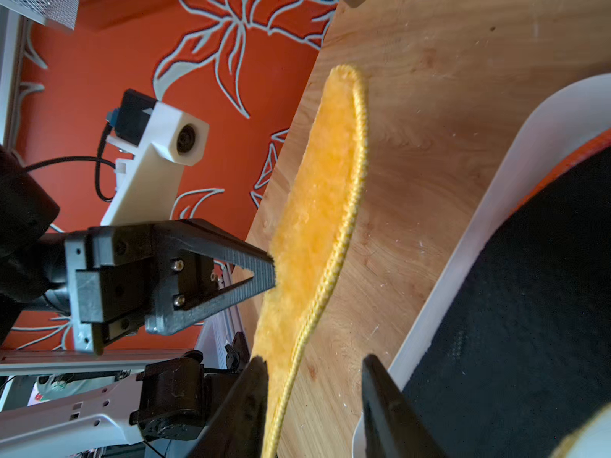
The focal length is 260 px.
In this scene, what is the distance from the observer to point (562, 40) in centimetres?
16.9

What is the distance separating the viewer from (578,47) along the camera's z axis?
0.16m

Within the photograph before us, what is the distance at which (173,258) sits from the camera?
16.1 cm

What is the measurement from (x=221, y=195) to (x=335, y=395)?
46.3cm

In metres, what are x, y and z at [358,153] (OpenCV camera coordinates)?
(0.021, -0.028, 0.101)

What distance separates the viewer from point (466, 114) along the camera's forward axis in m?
0.22

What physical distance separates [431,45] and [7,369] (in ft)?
2.91

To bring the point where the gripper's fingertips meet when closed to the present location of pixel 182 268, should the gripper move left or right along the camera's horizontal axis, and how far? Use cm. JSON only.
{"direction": "left", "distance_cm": 8.1}

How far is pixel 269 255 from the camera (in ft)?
0.55

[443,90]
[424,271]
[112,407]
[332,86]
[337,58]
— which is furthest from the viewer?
[337,58]

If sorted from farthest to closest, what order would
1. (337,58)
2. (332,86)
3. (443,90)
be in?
(337,58) > (443,90) > (332,86)

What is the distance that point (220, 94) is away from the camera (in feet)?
1.70

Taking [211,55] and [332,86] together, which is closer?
[332,86]

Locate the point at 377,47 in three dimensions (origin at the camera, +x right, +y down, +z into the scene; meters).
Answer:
(0.098, -0.232, 0.343)

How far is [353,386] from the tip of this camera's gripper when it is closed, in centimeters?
19.1

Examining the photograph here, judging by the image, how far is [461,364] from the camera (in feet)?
0.51

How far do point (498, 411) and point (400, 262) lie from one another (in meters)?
0.12

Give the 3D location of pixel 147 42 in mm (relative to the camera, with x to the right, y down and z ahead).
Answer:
(-271, -299, 442)

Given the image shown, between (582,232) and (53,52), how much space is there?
64.9 centimetres

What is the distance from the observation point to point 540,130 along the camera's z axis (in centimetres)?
14.0

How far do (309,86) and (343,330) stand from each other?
0.41 metres

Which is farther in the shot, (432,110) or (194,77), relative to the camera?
(194,77)

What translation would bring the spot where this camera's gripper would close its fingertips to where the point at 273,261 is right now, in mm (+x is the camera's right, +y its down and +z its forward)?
(-23, -30, 63)

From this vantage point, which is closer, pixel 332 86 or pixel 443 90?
pixel 332 86

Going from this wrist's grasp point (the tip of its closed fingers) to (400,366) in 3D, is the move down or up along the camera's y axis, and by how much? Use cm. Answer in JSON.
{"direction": "down", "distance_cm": 4.1}

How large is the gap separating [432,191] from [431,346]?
12.4cm

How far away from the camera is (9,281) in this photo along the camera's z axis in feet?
0.58
